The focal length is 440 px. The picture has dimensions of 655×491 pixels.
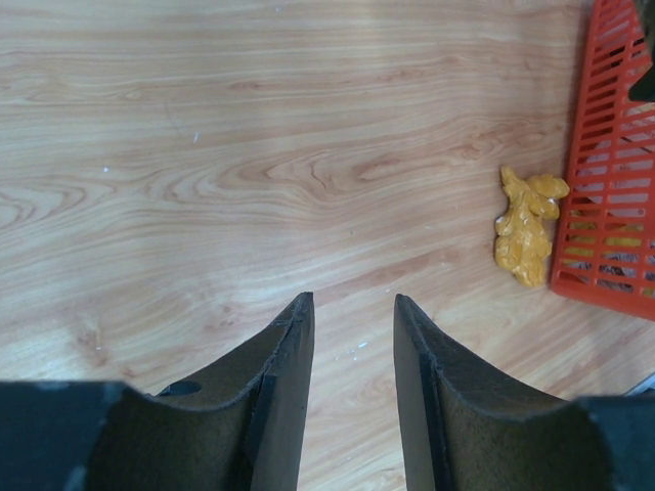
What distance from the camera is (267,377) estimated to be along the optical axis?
0.261 feet

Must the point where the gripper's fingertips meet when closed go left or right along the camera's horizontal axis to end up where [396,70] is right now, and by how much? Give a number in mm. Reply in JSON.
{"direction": "right", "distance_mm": 55}

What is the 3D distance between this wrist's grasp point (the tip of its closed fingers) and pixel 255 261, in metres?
0.21

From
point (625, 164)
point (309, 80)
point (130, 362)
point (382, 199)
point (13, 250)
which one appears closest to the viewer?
point (13, 250)

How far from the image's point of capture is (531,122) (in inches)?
19.09

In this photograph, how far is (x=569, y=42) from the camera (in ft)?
1.69

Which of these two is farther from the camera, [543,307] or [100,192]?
[543,307]

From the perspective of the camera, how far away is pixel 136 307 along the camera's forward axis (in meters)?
0.31

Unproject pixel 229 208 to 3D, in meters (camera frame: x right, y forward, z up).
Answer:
(-0.073, 0.341, 0.028)

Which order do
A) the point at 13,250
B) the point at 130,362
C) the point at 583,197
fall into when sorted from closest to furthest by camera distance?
the point at 13,250 < the point at 130,362 < the point at 583,197

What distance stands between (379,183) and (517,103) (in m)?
0.21

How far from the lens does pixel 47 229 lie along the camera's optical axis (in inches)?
11.43

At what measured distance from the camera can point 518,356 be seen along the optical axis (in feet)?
1.57

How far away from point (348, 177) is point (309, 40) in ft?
0.38

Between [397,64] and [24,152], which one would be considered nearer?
[24,152]

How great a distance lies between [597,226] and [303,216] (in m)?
0.32

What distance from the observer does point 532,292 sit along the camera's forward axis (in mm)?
488

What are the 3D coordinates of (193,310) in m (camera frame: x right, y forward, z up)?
(-0.097, 0.329, -0.048)

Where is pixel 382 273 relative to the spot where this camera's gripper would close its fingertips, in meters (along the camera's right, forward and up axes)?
(0.041, 0.251, -0.007)

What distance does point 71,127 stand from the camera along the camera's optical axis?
0.30 metres

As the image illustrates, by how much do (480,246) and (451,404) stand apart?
41.3 cm

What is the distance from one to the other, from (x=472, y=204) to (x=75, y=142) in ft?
1.14

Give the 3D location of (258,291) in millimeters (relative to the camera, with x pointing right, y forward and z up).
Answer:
(-53, 351, -36)

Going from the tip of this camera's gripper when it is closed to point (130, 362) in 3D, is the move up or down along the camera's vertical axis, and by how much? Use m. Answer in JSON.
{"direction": "down", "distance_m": 0.062}

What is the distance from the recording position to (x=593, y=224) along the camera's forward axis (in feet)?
1.51

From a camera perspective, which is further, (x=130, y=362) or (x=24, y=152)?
(x=130, y=362)

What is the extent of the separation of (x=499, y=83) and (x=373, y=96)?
16.5cm
